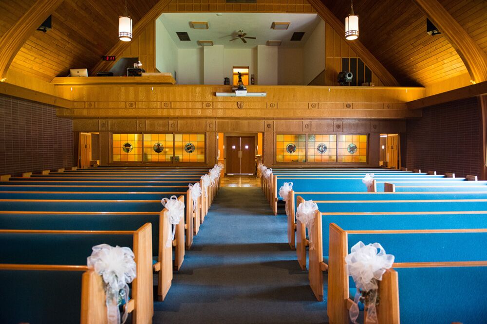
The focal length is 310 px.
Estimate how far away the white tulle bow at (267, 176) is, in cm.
700.2
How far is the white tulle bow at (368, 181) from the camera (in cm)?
519.9
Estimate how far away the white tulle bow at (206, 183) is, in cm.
527.3
